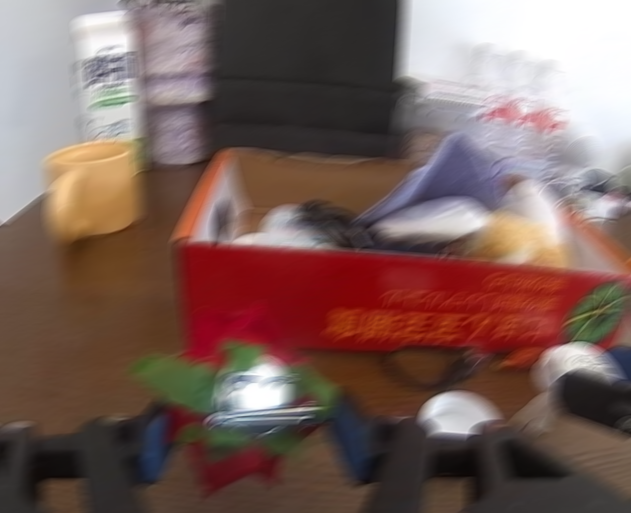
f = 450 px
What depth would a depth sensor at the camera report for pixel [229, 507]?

0.173m

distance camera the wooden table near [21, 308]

0.284m

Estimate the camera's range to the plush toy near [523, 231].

0.312m

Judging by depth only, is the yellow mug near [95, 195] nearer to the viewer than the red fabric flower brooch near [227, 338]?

No

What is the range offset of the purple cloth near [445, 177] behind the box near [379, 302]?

0.081m

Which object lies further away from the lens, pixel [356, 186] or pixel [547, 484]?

Pixel [356, 186]

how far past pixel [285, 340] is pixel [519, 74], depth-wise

0.380m

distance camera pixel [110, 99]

0.522m

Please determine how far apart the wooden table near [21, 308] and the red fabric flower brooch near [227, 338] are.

0.241m

